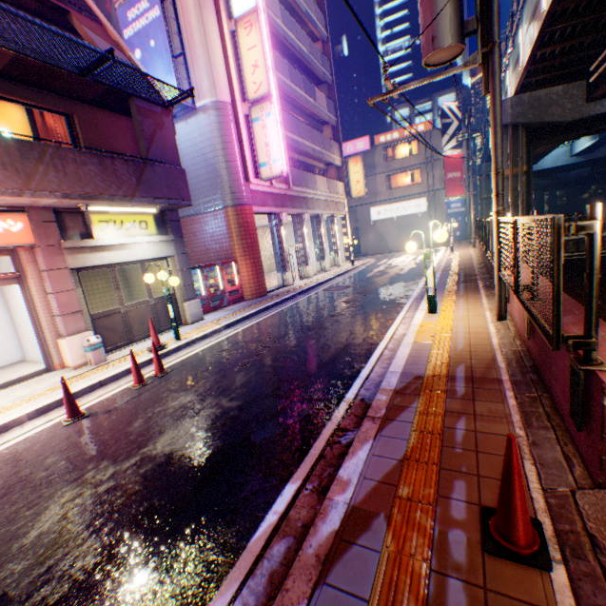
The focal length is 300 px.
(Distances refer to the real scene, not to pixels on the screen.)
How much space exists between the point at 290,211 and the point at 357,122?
52.8 meters

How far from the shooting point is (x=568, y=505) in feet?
7.85

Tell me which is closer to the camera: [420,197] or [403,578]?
[403,578]

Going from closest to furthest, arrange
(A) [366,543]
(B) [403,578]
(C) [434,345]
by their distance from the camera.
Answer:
1. (B) [403,578]
2. (A) [366,543]
3. (C) [434,345]

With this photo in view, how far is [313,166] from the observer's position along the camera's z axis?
24525mm

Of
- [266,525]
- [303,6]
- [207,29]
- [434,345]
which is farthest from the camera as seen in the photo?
[303,6]

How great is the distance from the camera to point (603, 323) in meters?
3.33

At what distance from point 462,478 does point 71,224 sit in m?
10.2

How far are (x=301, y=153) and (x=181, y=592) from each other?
2349cm

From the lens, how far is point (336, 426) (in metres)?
4.28

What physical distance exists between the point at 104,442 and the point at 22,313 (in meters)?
7.20

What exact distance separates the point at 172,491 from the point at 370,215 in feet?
118

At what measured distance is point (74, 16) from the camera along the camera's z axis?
9318mm

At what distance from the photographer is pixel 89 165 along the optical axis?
304 inches

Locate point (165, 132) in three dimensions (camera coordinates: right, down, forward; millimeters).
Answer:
(-4475, -5531, 9882)

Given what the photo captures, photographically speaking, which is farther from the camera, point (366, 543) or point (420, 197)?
point (420, 197)

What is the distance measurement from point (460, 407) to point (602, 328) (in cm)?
172

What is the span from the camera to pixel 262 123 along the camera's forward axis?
14.4m

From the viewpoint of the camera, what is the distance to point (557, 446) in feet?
9.80

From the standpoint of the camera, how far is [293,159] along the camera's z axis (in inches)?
856

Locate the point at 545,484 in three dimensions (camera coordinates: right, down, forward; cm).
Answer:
(210, 157, 264)

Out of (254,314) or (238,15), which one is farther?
(238,15)

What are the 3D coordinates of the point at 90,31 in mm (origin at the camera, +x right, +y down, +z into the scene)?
(-6573, -8408, 9435)
